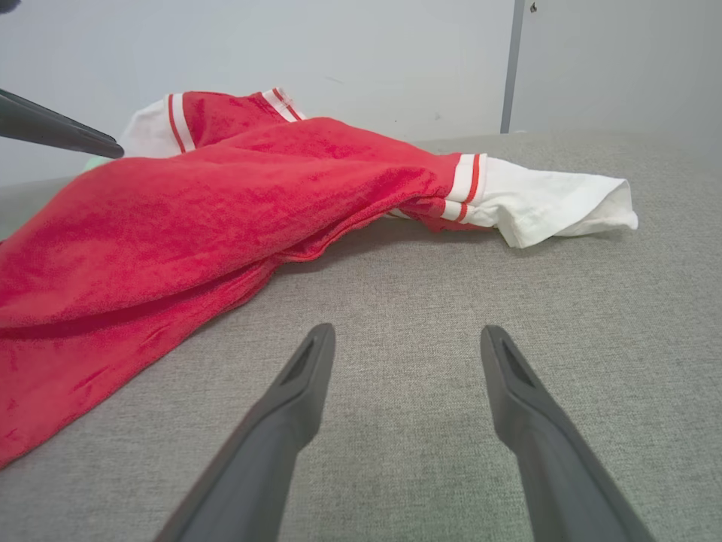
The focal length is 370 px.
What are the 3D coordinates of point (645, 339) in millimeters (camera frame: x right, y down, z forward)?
(149, 36, 179)

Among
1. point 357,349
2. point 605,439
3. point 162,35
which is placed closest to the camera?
point 605,439

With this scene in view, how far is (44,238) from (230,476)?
0.198 m

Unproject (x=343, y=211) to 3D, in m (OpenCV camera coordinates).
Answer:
(-0.009, -0.032, 0.205)

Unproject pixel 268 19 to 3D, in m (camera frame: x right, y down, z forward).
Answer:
(-0.119, -0.328, 0.495)

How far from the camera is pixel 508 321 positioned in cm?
19.7

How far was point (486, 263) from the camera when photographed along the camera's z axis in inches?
9.02

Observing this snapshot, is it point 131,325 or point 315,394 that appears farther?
point 131,325

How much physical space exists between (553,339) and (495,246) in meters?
0.076

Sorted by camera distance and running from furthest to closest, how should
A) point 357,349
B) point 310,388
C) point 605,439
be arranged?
point 357,349, point 605,439, point 310,388

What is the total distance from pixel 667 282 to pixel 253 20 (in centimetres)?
54.9

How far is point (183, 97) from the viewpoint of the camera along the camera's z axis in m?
0.320

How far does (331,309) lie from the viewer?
21.8 centimetres

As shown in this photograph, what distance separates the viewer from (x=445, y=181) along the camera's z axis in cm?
21.0

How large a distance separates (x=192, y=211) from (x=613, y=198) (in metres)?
0.242

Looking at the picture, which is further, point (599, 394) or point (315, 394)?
point (599, 394)

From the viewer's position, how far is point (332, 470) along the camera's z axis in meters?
0.161

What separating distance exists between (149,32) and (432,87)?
0.385m

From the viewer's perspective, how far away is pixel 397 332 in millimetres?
201

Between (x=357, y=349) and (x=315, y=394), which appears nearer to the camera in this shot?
(x=315, y=394)

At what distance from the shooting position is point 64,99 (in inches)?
22.39

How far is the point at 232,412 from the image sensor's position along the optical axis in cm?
18.5

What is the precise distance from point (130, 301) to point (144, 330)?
0.075 feet
